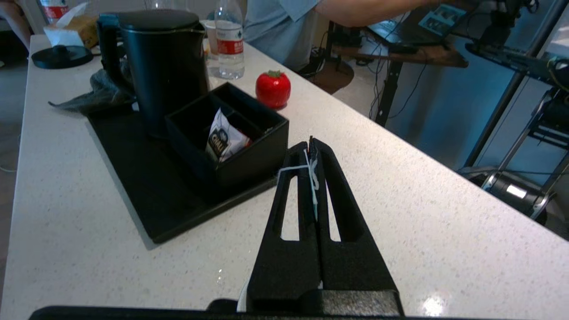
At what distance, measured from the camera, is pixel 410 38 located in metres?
1.182

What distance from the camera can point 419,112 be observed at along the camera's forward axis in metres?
1.626

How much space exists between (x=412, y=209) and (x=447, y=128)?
1.328 meters

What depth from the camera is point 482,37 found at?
3.492 feet

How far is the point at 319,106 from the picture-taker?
0.624 meters

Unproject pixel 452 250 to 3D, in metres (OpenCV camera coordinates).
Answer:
(0.206, 0.110, 0.349)

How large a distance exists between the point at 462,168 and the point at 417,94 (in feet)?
1.563

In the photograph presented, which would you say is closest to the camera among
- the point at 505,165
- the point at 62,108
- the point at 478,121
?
the point at 62,108

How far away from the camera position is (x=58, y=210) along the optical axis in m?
0.377

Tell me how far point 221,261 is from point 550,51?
1.492 m

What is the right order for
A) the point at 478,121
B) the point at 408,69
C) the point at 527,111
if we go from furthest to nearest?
1. the point at 408,69
2. the point at 478,121
3. the point at 527,111

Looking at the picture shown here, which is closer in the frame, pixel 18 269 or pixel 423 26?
pixel 18 269

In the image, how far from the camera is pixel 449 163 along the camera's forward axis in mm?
1561

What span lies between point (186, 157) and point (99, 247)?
16.2cm

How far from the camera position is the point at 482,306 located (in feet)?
0.968

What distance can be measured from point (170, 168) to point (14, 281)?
21.3cm

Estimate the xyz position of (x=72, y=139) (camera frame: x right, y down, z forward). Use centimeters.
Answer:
(-37.5, -3.8, 49.9)

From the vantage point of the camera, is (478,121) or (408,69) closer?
(478,121)

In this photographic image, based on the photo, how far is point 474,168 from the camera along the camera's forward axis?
136.2cm

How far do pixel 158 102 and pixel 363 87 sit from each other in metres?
1.496

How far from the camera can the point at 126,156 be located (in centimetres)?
46.4

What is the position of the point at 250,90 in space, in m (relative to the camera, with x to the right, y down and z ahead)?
(-0.083, -0.167, 0.684)

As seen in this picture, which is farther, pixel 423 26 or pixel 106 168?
pixel 423 26
